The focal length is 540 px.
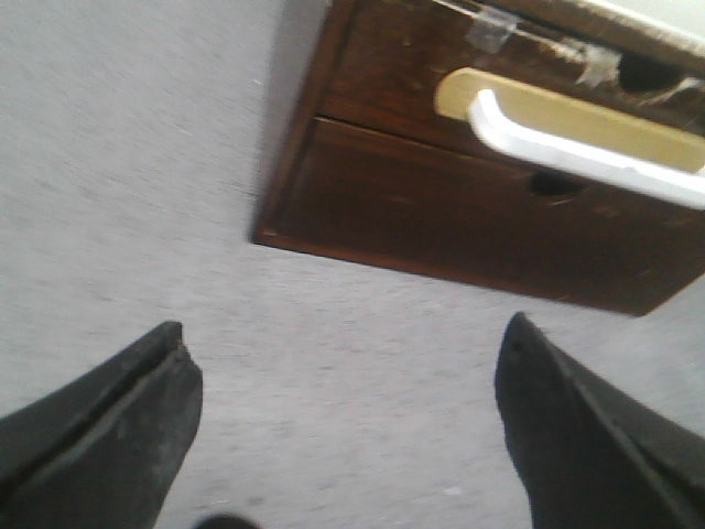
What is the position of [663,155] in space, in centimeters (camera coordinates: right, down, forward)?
(18.1, -4.9, 31.7)

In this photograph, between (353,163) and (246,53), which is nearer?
(353,163)

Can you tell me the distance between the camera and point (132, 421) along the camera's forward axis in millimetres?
83

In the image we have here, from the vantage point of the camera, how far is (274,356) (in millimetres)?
322

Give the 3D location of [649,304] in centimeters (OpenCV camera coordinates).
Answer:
(23.9, 5.2, 44.1)

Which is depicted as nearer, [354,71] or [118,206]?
[354,71]

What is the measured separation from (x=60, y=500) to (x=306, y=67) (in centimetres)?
23.8

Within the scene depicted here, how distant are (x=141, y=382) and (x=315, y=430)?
0.762 ft

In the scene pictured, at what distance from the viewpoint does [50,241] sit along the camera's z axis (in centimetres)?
31.9

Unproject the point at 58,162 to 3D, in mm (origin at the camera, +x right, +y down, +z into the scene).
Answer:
(-193, -51, 357)

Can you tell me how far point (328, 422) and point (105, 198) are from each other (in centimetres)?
20.0

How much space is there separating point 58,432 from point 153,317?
25.2cm

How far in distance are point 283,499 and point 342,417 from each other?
55 millimetres

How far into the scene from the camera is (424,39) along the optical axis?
0.261 meters

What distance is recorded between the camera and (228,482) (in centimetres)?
27.2

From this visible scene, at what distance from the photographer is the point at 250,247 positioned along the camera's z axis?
36.6cm

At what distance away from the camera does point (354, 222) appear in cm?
35.5

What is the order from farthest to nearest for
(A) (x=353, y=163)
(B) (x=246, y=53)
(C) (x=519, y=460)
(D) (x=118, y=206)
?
(B) (x=246, y=53)
(D) (x=118, y=206)
(A) (x=353, y=163)
(C) (x=519, y=460)

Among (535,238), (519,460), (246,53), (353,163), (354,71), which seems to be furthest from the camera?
(246,53)

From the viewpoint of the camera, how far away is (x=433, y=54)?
267 mm

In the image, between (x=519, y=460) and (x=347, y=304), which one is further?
(x=347, y=304)

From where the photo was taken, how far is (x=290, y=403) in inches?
12.12

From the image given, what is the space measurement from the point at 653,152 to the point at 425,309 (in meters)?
0.173
